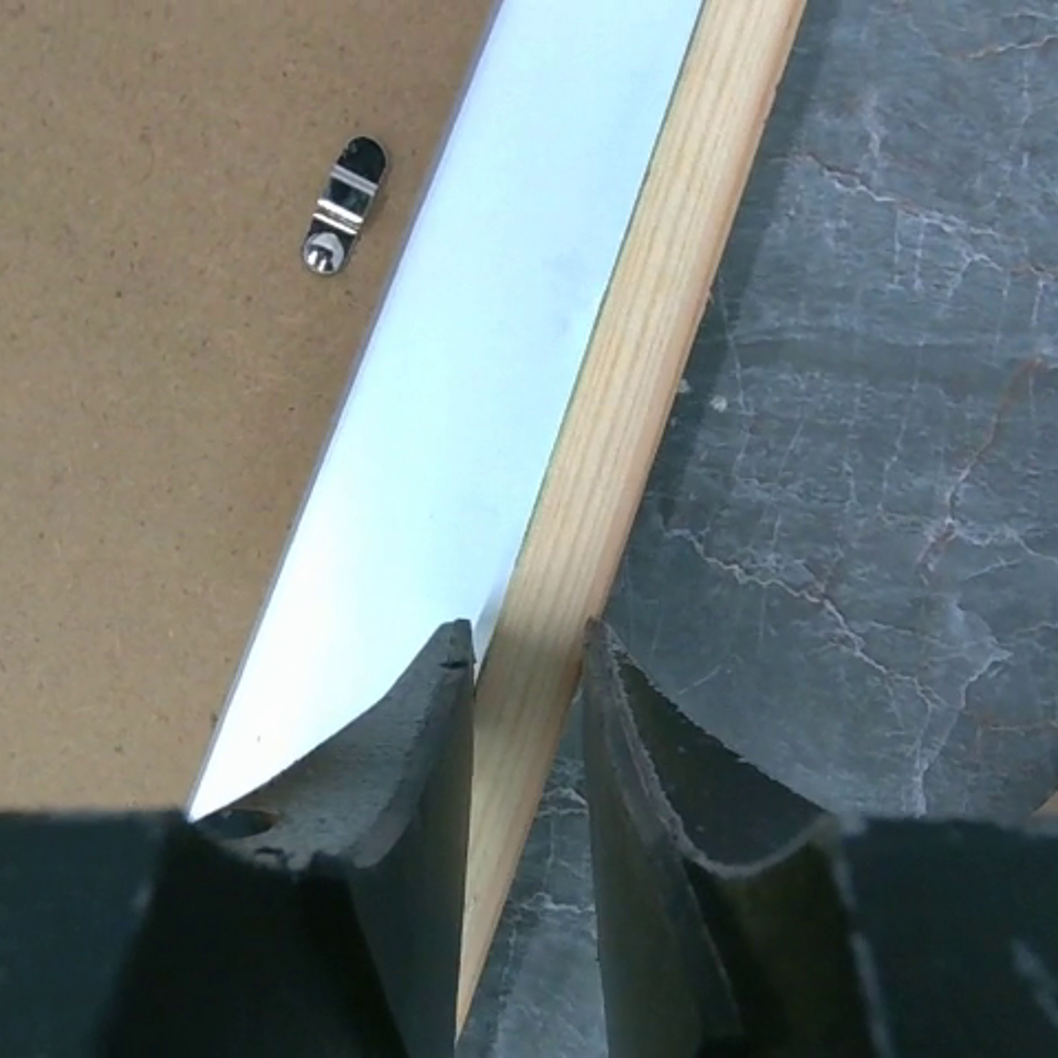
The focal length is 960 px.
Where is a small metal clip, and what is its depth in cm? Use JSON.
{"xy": [358, 175], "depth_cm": 16.5}
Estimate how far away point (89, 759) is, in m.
0.171
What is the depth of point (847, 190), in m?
0.167
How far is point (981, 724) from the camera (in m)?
0.168
